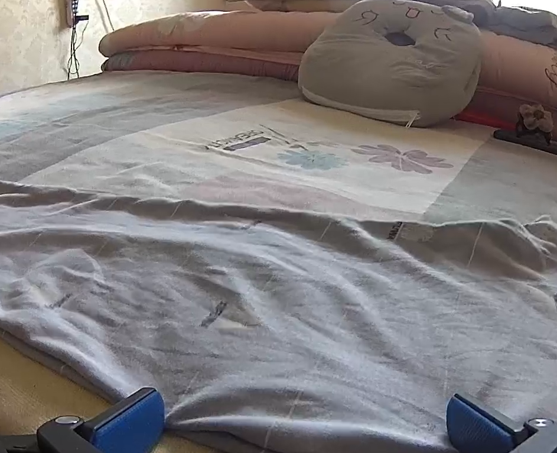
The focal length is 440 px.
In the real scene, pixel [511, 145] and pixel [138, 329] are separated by 63 cm, point to point.
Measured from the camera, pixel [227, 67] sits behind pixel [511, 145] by 50 cm.
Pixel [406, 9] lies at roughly 77 cm from the camera.
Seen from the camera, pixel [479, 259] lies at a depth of 24 cm.
